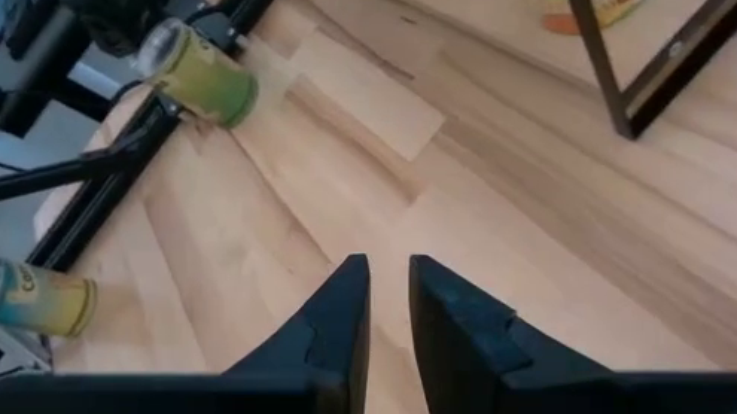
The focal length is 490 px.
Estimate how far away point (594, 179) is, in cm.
27.2
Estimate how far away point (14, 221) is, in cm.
286.2
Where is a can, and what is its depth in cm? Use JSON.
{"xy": [26, 297], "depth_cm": 48.1}
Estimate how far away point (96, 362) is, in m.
0.49
